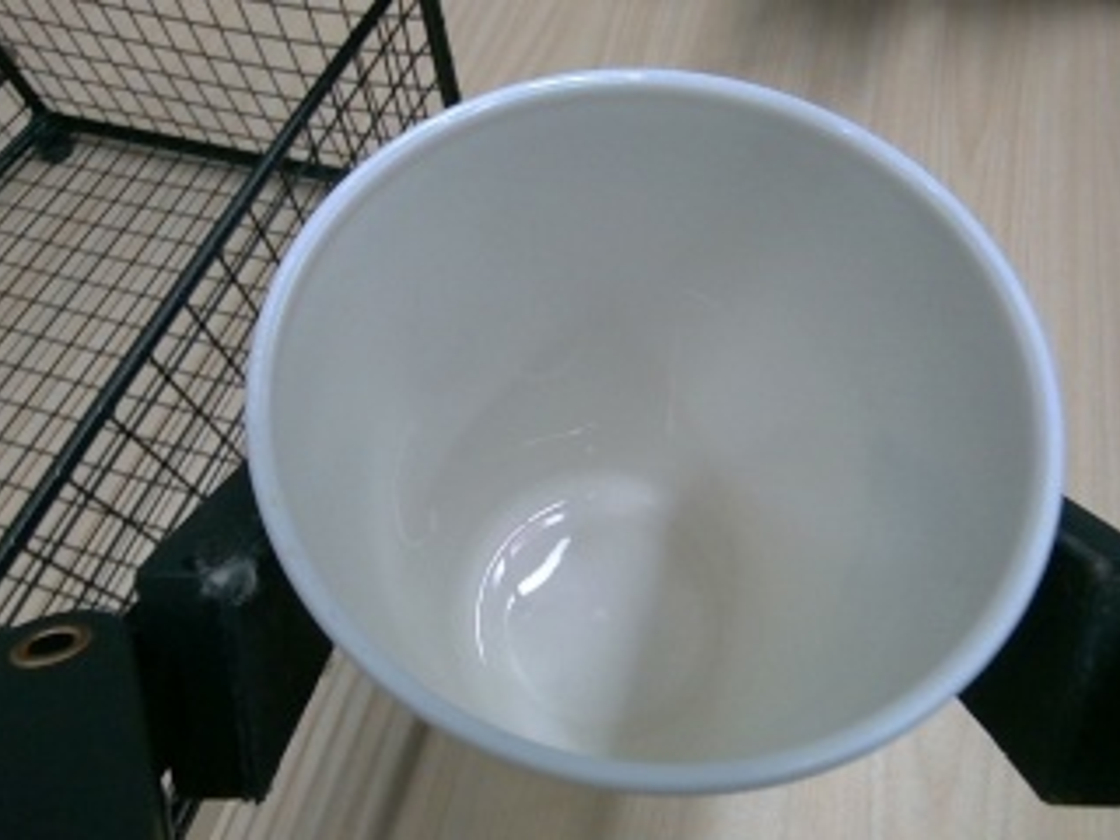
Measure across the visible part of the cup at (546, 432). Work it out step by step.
Actual span ≈ 6.2 cm
Edge pixels: (250, 432), (1062, 432)
Span in pixels = 1062 - 250 = 812 px
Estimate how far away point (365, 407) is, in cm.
7.7
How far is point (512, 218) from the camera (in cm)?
7.9
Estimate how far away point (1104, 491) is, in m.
0.223
